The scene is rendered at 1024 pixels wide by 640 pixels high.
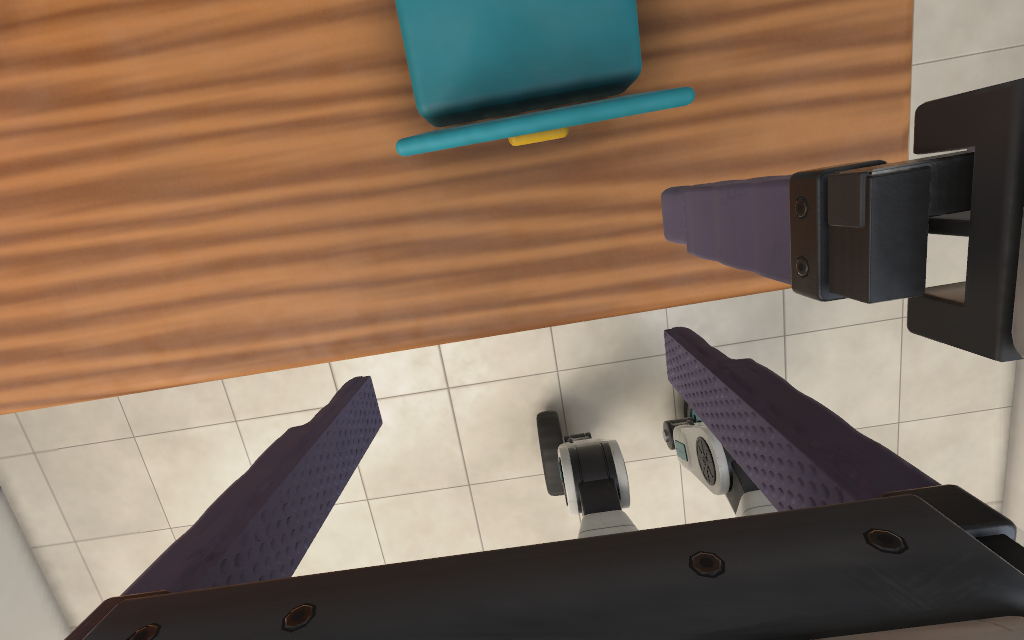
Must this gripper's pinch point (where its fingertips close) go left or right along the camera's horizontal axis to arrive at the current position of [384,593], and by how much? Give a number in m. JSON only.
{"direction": "left", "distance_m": 0.022}

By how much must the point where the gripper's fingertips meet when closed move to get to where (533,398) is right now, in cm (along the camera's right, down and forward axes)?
(5.5, 18.8, 106.3)

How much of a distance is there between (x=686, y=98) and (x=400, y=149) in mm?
134

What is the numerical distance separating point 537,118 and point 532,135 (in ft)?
0.14

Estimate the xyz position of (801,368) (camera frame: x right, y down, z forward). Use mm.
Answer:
(771, 129, 1242)

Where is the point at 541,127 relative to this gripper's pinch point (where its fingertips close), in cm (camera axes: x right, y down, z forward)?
(1.1, -11.5, 1.0)

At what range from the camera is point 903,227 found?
0.280ft

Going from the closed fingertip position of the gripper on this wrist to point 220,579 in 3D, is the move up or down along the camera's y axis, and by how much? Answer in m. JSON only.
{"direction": "down", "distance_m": 0.030}

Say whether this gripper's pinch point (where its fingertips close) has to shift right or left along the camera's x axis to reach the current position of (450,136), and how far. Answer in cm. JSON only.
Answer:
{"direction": "left", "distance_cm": 3.2}

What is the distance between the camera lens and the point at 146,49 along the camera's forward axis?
321 mm

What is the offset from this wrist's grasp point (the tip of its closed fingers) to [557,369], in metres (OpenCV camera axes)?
(0.119, 0.107, 1.042)

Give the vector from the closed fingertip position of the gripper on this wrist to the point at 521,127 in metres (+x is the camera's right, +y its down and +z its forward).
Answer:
(0.001, -0.115, 0.010)

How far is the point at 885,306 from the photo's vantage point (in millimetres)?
1199

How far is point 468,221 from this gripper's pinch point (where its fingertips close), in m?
0.18

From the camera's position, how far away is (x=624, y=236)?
1.145ft

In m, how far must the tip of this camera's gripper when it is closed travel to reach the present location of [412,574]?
0.14

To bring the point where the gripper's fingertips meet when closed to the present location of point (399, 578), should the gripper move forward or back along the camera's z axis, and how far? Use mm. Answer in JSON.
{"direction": "back", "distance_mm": 135}

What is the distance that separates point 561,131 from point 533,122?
1.81 inches

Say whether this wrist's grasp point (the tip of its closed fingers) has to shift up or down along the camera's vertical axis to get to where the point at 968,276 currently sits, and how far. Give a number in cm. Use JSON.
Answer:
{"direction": "up", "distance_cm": 3.3}

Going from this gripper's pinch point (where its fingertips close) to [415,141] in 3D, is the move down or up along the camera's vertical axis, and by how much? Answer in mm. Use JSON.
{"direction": "up", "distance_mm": 109}
